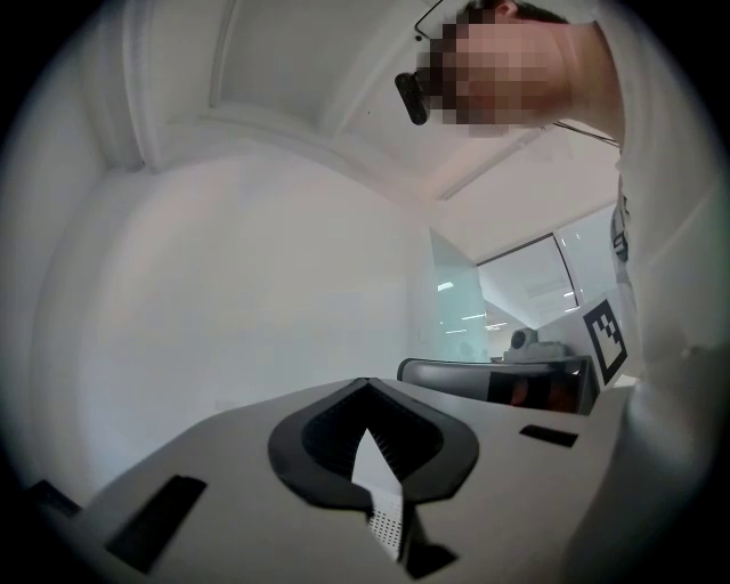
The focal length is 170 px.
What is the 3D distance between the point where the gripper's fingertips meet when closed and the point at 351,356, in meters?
0.747

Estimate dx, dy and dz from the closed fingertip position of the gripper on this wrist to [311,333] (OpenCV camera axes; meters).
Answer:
(-0.257, 0.129, 0.628)

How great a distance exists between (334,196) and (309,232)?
14.65 inches

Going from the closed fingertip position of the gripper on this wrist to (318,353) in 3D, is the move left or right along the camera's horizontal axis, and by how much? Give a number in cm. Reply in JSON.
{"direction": "left", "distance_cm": 22.6}

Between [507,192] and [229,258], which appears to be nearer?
[229,258]

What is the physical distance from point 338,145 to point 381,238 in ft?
4.459

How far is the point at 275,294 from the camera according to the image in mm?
700

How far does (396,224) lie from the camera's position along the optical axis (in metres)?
1.273

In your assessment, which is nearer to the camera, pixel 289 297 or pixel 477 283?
pixel 289 297

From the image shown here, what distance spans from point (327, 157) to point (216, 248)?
138.0cm

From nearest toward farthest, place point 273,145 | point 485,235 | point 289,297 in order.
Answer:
1. point 289,297
2. point 273,145
3. point 485,235

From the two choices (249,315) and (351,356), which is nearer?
(249,315)

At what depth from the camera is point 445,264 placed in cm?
143.3

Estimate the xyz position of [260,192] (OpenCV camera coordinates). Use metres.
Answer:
(-0.598, -0.564, 0.792)

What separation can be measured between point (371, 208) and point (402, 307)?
0.755m

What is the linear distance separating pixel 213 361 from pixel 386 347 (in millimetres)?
805

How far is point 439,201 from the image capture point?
2.465m

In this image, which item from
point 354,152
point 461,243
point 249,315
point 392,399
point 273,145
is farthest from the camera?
point 461,243

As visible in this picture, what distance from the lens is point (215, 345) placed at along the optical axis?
0.514 meters

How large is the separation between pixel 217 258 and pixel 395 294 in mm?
958

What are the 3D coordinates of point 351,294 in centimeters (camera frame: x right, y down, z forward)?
(-8.4, 1.1, 90.6)

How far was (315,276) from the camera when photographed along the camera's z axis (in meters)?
0.826

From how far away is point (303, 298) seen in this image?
76.5 cm

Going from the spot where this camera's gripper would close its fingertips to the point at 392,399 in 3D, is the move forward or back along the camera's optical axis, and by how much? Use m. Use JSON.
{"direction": "back", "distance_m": 0.031}

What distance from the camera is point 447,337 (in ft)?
3.990

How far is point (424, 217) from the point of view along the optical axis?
2096mm

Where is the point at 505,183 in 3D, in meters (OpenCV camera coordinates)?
(1.849, -1.474, 1.704)
